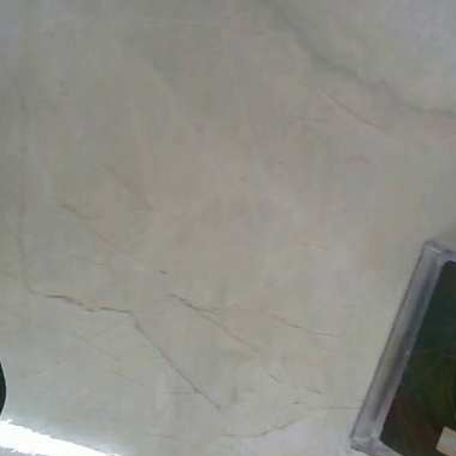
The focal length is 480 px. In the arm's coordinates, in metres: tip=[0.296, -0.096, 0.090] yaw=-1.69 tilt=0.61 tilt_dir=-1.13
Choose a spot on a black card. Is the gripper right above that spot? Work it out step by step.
Black card: pixel (434, 346)
Going straight down, the gripper lands at: (110, 274)
Error right in the image ≈ 0.146 m
Error up in the image ≈ -0.054 m
Image right, in the arm's axes = (cos(yaw), sin(yaw)) = (cos(-1.69), sin(-1.69)) = (-0.119, -0.993)
Image up, in the arm's axes = (-sin(yaw), cos(yaw)) = (0.993, -0.119)
Move = error right * image right + error up * image up = 0.146 * (-0.119, -0.993) + (-0.054) * (0.993, -0.119) = (-0.071, -0.139) m
Target = tip + move = (0.296, -0.096) + (-0.071, -0.139) = (0.225, -0.235) m
Distance to move = sqrt((-0.071)^2 + (-0.139)^2) = 0.156 m
Lined up (within 0.02 m)? 0.156 >= 0.02, so no
